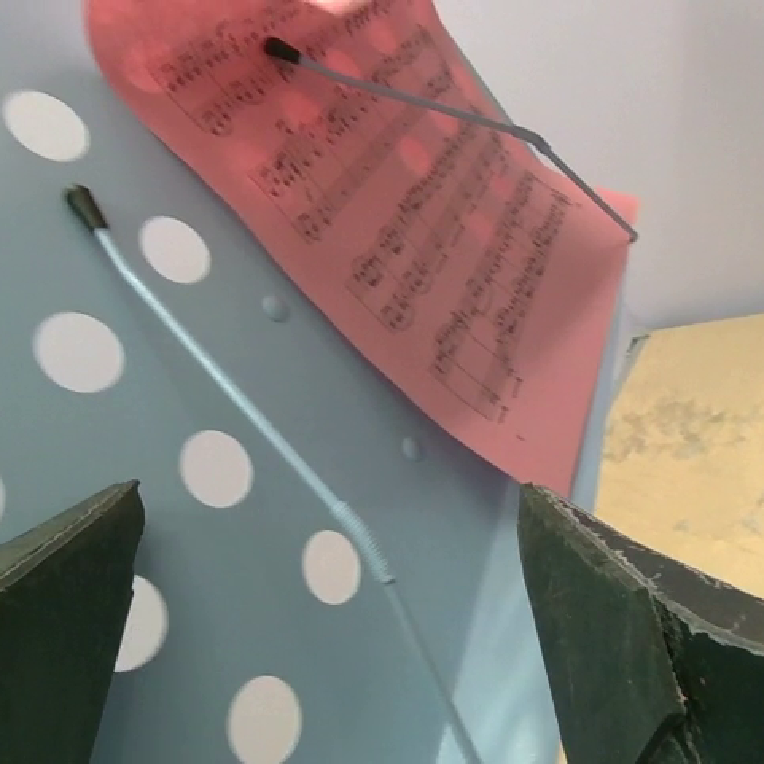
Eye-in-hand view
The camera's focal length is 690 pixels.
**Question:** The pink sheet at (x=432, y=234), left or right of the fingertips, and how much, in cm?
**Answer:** right 3.4

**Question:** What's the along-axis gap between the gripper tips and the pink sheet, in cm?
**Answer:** 14.3

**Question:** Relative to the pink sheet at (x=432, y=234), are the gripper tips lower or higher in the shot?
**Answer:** lower

